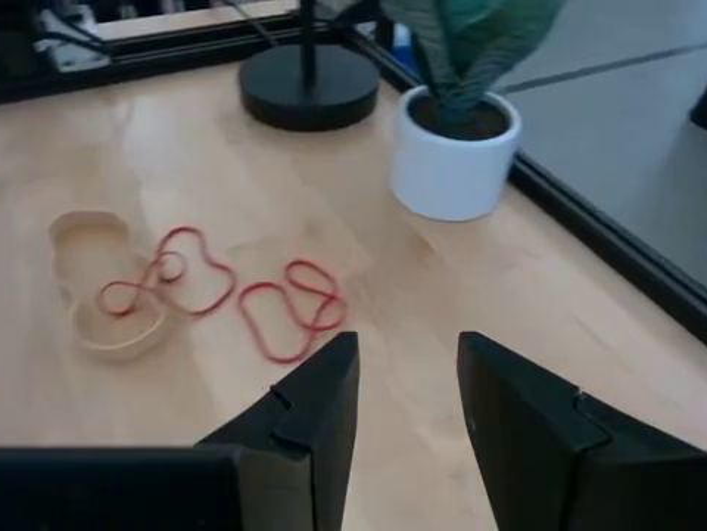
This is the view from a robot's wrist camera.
Operator: For the gripper to line up with the potted plant at x=473, y=36, what vertical move in the end effector's frame is needed in cm? Round it.
Robot: up 9 cm
Operator: Is the potted plant at x=473, y=36 found on the right side of the jaws from the camera's view? Write 1 for yes and 0 for no.
Robot: 1
Operator: camera to the potted plant at x=473, y=36 distance pls
In cm, please. Round it.
Robot: 30 cm
